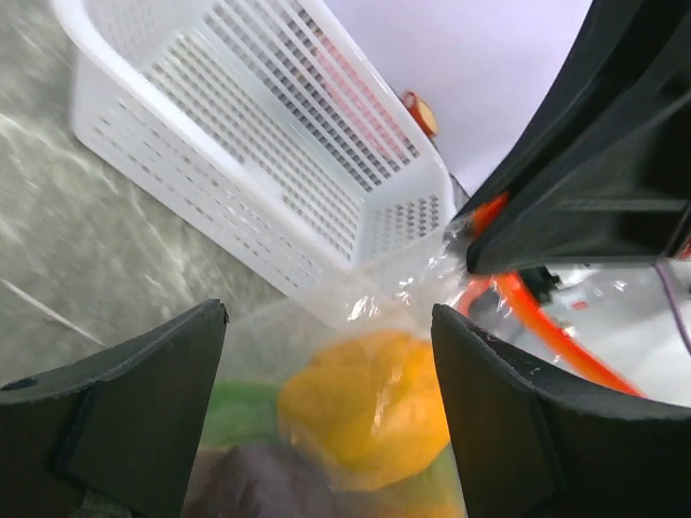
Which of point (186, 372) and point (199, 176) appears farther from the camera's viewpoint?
point (199, 176)

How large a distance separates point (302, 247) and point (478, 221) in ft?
0.45

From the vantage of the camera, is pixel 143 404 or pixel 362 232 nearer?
pixel 143 404

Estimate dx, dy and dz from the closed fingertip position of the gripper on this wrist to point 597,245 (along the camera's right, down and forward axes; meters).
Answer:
(0.102, -0.024, 0.009)

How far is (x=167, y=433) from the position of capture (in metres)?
0.10

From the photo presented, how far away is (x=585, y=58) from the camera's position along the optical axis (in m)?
0.15

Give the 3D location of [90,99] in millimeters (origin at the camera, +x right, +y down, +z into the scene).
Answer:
(-142, -90, 233)

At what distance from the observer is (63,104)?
0.907 ft

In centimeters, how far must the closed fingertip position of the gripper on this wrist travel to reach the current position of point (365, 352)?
3.9

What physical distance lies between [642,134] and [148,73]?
34.0cm

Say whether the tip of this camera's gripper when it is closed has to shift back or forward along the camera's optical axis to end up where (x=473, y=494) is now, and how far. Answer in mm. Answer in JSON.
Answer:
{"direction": "back", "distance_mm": 48}

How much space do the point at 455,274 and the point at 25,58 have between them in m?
0.30

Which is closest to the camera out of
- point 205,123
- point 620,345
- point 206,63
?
point 205,123

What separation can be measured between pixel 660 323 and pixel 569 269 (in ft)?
2.59

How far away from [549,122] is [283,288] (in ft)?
0.82

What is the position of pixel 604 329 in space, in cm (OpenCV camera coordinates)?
(71.0, 18.6, 114.2)

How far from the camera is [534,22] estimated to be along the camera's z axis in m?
0.64

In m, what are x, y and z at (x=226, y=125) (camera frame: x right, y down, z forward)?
(-0.107, -0.123, 0.382)

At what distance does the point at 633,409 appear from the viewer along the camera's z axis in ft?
0.20

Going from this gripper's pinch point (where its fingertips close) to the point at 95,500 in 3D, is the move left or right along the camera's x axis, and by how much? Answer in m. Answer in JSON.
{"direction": "left", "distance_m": 0.040}

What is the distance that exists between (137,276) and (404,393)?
196 millimetres

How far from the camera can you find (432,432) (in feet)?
0.55

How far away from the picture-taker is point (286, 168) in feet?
1.40

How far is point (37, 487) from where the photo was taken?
0.208ft

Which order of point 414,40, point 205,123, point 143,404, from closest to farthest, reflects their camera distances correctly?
point 143,404
point 205,123
point 414,40

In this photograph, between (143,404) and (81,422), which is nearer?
(81,422)

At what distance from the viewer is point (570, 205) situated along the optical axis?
14.2 cm
